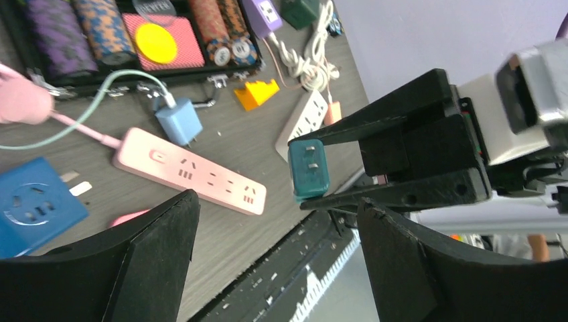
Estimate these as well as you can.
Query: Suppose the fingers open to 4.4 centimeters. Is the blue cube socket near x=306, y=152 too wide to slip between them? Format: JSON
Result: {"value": false}
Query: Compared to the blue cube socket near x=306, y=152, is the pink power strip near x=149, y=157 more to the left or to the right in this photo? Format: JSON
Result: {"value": "left"}
